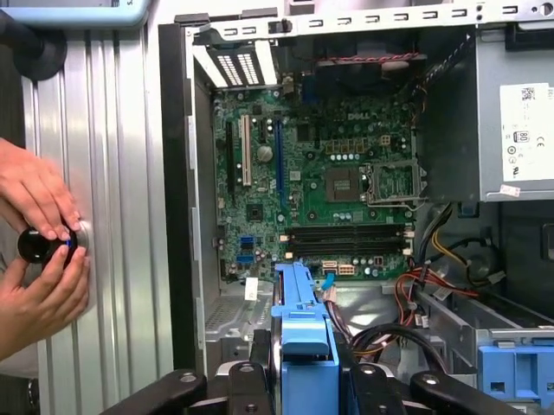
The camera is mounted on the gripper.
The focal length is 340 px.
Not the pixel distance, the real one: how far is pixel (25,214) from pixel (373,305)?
~44.1 centimetres
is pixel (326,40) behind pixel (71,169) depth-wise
no
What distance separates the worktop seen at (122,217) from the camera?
Looks like 46.4 centimetres.
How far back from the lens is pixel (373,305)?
Its depth is about 43.6 centimetres.
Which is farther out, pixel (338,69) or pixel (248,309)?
That would be pixel (248,309).
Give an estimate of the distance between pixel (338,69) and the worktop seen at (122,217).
About 33.9 centimetres, straight-line.
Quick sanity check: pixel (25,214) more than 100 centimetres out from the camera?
no
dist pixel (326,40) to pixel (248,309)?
I'd say 27.7 centimetres.
